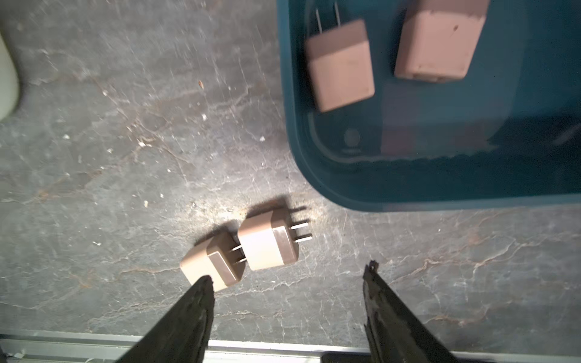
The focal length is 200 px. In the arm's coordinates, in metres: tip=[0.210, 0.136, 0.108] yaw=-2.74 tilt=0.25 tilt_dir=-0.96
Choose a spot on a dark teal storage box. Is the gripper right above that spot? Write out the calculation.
Dark teal storage box: pixel (473, 142)
Where the gripper would land: (293, 209)
Error right in the picture ~ 0.152 m
Error up in the picture ~ 0.061 m
Picture right, in the arm's axes = (cos(yaw), sin(yaw)) = (cos(-2.74), sin(-2.74)) = (-0.920, -0.391)
Picture up, in the arm's axes = (-sin(yaw), cos(yaw)) = (0.391, -0.920)
Move = error right * picture right + error up * picture up = 0.152 * (-0.920, -0.391) + 0.061 * (0.391, -0.920) = (-0.116, -0.116) m
New position = tip + move = (0.210, 0.136) + (-0.116, -0.116) = (0.094, 0.020) m
Length of the move = sqrt((-0.116)**2 + (-0.116)**2) = 0.164 m
Lined up (within 0.02 m)? 0.164 >= 0.02, so no
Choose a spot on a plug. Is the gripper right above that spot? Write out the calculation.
Plug: pixel (337, 49)
Where the gripper would land: (293, 209)
Error right in the picture ~ 0.028 m
Error up in the picture ~ 0.118 m
Picture right, in the arm's axes = (cos(yaw), sin(yaw)) = (cos(-2.74), sin(-2.74)) = (-0.920, -0.391)
Picture up, in the arm's axes = (-sin(yaw), cos(yaw)) = (0.391, -0.920)
Move = error right * picture right + error up * picture up = 0.028 * (-0.920, -0.391) + 0.118 * (0.391, -0.920) = (0.020, -0.120) m
New position = tip + move = (0.210, 0.136) + (0.020, -0.120) = (0.230, 0.016) m
Length of the move = sqrt(0.020**2 + (-0.120)**2) = 0.122 m
Lined up (within 0.02 m)? 0.122 >= 0.02, so no
